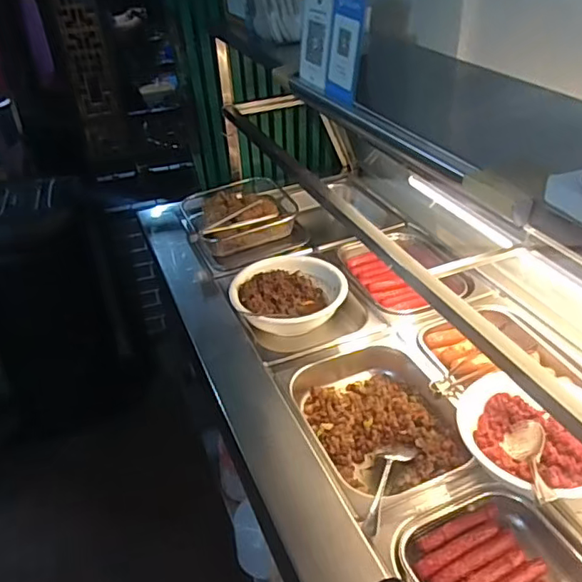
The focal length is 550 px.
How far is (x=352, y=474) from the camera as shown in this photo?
2.957 ft

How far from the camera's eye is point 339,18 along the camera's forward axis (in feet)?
2.58

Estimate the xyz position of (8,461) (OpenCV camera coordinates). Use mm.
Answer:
(-855, 516, 1664)

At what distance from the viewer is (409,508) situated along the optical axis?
2.586ft

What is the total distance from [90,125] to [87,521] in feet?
4.08

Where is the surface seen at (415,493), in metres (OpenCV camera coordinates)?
(0.183, 0.299, 0.811)

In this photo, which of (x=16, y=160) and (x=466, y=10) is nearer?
(x=466, y=10)

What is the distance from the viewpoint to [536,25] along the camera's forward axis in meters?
1.10

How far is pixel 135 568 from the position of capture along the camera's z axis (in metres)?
1.54

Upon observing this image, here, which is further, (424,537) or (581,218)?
(424,537)

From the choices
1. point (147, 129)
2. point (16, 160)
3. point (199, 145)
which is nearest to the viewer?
point (199, 145)

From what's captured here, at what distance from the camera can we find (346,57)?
2.573 feet

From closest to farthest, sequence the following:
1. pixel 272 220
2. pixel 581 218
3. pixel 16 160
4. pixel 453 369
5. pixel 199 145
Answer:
1. pixel 581 218
2. pixel 453 369
3. pixel 272 220
4. pixel 199 145
5. pixel 16 160

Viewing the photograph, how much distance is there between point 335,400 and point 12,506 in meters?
1.14

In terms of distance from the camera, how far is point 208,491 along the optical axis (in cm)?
168.0

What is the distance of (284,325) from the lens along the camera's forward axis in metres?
1.19

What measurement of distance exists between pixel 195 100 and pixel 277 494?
3.841 ft

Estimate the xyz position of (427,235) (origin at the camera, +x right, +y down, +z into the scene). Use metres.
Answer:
(0.353, -0.145, 1.422)

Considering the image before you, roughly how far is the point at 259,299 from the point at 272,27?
0.56 meters

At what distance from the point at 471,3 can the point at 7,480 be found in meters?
1.77

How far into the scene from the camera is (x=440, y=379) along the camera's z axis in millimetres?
981

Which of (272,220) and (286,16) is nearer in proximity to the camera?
(286,16)

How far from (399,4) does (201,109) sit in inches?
23.79
